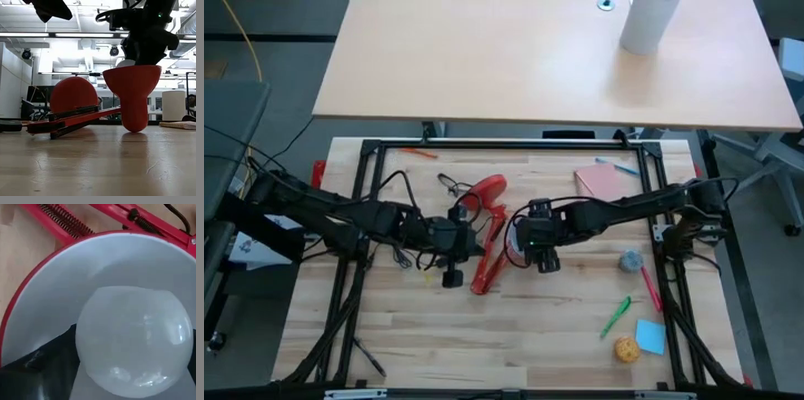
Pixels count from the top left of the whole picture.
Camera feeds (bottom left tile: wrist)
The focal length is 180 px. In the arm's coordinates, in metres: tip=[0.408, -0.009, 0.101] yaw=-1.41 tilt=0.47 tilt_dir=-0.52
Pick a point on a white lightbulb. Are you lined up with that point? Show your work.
White lightbulb: pixel (134, 339)
Going straight down, the gripper lands at: (131, 332)
Error right in the picture ≈ -0.011 m
Error up in the picture ≈ 0.002 m
Picture right, in the arm's axes = (cos(yaw), sin(yaw)) = (cos(-1.41), sin(-1.41)) = (0.160, -0.987)
Picture up, in the arm's axes = (-sin(yaw), cos(yaw)) = (0.987, 0.160)
Move = error right × picture right + error up × picture up = -0.011 × (0.160, -0.987) + 0.002 × (0.987, 0.160) = (0.000, 0.011) m
New position = tip + move = (0.408, -0.009) + (0.000, 0.011) = (0.408, 0.002) m
Distance to move = √(0.000² + 0.011²) = 0.011 m
Lined up (within 0.02 m)? 0.011 < 0.02, so yes
